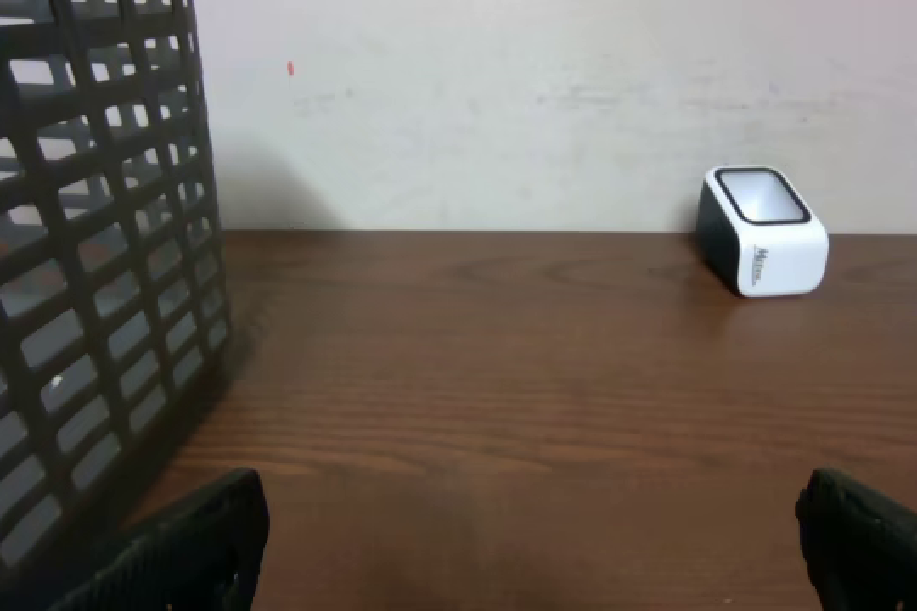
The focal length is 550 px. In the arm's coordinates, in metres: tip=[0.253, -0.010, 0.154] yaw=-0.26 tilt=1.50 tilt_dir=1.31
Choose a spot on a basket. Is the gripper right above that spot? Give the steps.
Basket: at (104, 291)
Spot straight below the gripper: below the image
Gap right in the image ≈ -0.190 m
Gap up in the image ≈ 0.150 m
Image right, in the arm's axes = (cos(yaw), sin(yaw)) = (cos(-0.26), sin(-0.26)) = (0.966, -0.257)
Image up, in the arm's axes = (-sin(yaw), cos(yaw)) = (0.257, 0.966)
Move = gap right × image right + gap up × image up = -0.190 × (0.966, -0.257) + 0.150 × (0.257, 0.966) = (-0.145, 0.194) m
Goal = tip + move = (0.253, -0.010) + (-0.145, 0.194) = (0.108, 0.184) m
Distance to move = √((-0.145)² + 0.194²) = 0.242 m
Lined up (within 0.02 m)? 0.242 ≥ 0.02, so no
